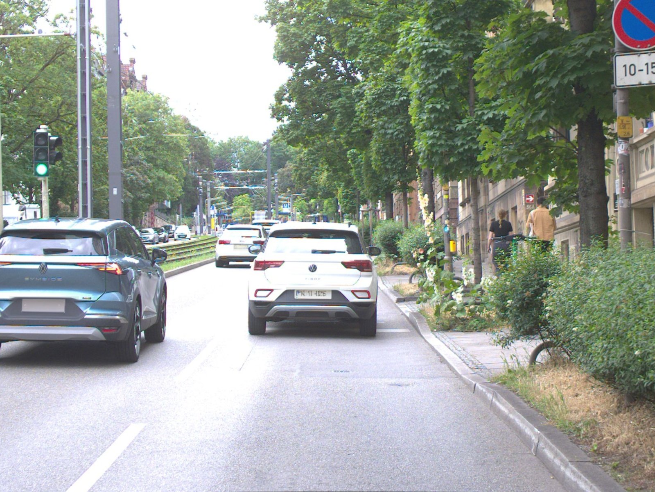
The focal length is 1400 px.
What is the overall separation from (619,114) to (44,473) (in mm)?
5133

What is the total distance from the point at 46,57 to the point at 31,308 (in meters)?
58.1

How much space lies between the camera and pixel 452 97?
20379mm

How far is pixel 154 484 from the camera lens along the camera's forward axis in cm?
830

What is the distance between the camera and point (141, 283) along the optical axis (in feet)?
48.3

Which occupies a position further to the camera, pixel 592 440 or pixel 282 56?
pixel 282 56

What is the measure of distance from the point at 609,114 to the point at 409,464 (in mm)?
3397

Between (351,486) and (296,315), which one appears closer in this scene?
(351,486)

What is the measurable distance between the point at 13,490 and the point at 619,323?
11.6ft

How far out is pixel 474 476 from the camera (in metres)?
8.59

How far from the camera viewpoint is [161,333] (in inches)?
670

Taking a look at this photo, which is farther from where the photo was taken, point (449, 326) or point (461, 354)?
point (449, 326)

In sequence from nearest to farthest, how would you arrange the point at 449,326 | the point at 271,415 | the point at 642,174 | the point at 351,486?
the point at 351,486 → the point at 271,415 → the point at 449,326 → the point at 642,174

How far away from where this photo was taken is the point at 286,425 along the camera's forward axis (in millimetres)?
10788

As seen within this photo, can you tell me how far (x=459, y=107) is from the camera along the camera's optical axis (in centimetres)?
2029

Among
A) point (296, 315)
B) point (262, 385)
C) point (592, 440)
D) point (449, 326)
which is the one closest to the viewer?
point (592, 440)

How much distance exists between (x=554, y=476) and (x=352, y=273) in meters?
9.72

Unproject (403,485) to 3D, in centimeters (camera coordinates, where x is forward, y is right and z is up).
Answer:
(845, 46, -143)

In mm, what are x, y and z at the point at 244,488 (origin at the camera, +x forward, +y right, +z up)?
(8221, -485, -1410)

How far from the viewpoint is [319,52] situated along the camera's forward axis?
45.3 meters

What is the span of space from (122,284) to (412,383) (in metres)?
3.08

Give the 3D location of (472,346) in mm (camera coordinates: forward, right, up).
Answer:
(17214, 1777, -1221)

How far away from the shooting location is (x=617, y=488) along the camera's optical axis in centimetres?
746
